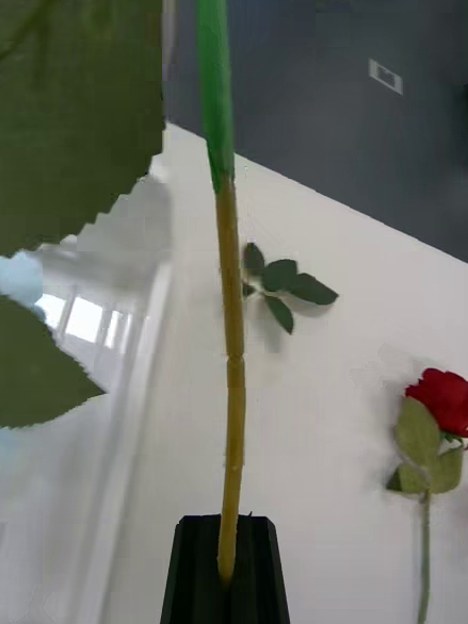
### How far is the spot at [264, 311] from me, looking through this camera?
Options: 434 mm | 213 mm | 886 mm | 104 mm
434 mm

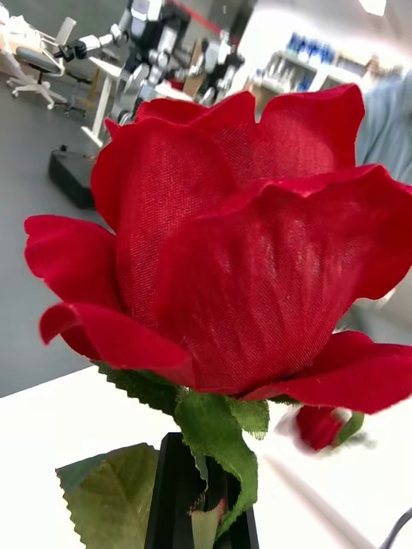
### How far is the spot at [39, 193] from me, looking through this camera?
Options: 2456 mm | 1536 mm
2456 mm

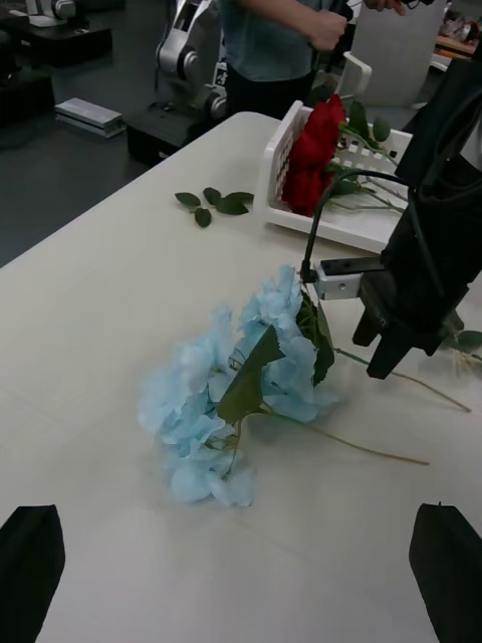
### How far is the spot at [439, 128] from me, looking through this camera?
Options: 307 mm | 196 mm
307 mm

